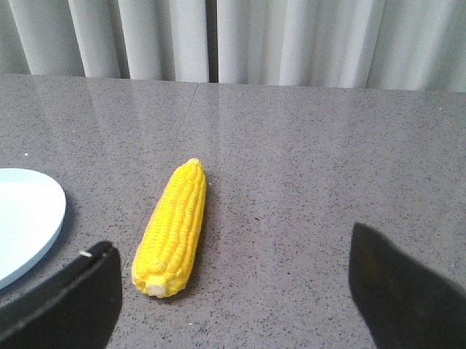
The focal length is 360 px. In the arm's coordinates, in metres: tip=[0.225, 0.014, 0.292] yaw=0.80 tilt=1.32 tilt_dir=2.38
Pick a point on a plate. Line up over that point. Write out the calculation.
Plate: pixel (33, 201)
Spot straight below the gripper: below the image
Error right in the image ≈ -0.231 m
Error up in the image ≈ 0.230 m
Image right, in the arm's axes = (cos(yaw), sin(yaw)) = (cos(0.80), sin(0.80)) = (0.697, 0.717)
Image up, in the arm's axes = (-sin(yaw), cos(yaw)) = (-0.717, 0.697)
Move = error right * image right + error up * image up = -0.231 * (0.697, 0.717) + 0.230 * (-0.717, 0.697) = (-0.326, -0.005) m
Goal = tip + move = (0.225, 0.014) + (-0.326, -0.005) = (-0.101, 0.009) m
Distance to move = sqrt((-0.326)^2 + (-0.005)^2) = 0.326 m
Already lined up (within 0.02 m)? 0.326 >= 0.02, so no
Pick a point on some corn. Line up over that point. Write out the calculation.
Corn: pixel (164, 259)
Spot straight below the gripper: below the image
Error right in the image ≈ -0.063 m
Error up in the image ≈ 0.118 m
Image right, in the arm's axes = (cos(yaw), sin(yaw)) = (cos(0.80), sin(0.80)) = (0.697, 0.717)
Image up, in the arm's axes = (-sin(yaw), cos(yaw)) = (-0.717, 0.697)
Move = error right * image right + error up * image up = -0.063 * (0.697, 0.717) + 0.118 * (-0.717, 0.697) = (-0.129, 0.037) m
Goal = tip + move = (0.225, 0.014) + (-0.129, 0.037) = (0.096, 0.051) m
Distance to move = sqrt((-0.129)^2 + 0.037^2) = 0.134 m
Already lined up (within 0.02 m)? 0.134 >= 0.02, so no
